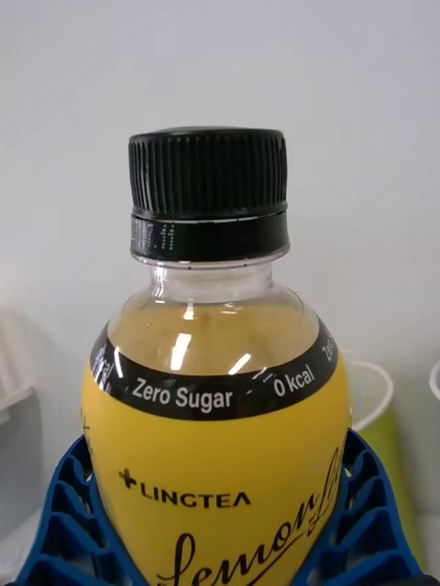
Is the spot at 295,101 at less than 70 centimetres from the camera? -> Yes.
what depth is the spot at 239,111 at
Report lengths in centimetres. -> It's roughly 44.2 centimetres from the lens.
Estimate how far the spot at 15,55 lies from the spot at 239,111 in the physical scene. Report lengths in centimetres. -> The distance is about 42.1 centimetres.
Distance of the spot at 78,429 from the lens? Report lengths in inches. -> I'd estimate 31.4 inches.
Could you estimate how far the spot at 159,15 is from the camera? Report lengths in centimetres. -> It's about 45.0 centimetres away.
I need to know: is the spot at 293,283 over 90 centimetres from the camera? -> No.
